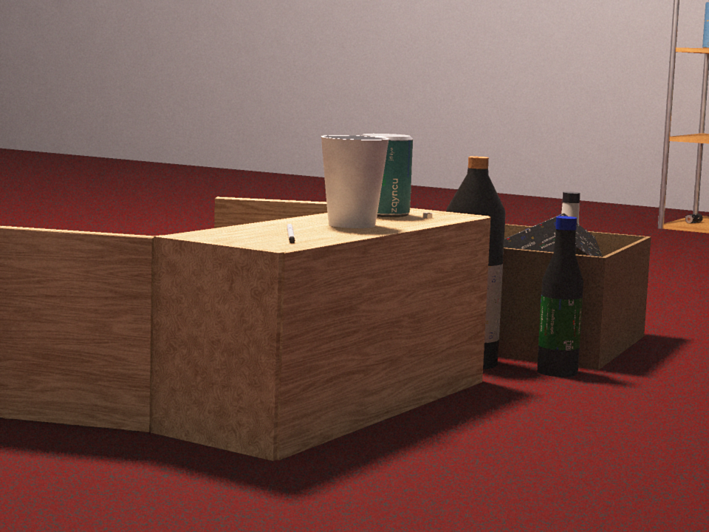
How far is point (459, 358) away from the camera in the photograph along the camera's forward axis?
1903 millimetres

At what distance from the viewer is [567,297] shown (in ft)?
6.565

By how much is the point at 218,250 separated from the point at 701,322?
1.213 meters

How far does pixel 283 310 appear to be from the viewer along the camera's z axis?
60.35 inches

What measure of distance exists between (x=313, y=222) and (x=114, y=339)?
323mm

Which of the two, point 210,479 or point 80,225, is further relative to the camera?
point 80,225

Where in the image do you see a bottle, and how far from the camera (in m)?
(561, 306), 2.003 m

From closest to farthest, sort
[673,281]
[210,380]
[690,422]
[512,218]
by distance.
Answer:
[210,380] < [690,422] < [673,281] < [512,218]

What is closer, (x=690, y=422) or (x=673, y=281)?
(x=690, y=422)

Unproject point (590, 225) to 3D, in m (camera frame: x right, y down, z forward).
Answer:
(0.665, -0.113, 3.897)

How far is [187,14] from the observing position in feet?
17.546

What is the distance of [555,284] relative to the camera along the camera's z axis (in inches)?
78.82

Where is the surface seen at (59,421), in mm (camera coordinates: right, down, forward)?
(-356, 187, 1667)

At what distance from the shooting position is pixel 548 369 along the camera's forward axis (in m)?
2.023

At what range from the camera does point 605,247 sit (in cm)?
234.6

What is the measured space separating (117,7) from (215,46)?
50.8 cm

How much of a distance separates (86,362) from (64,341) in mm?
36

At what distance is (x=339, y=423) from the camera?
1658mm
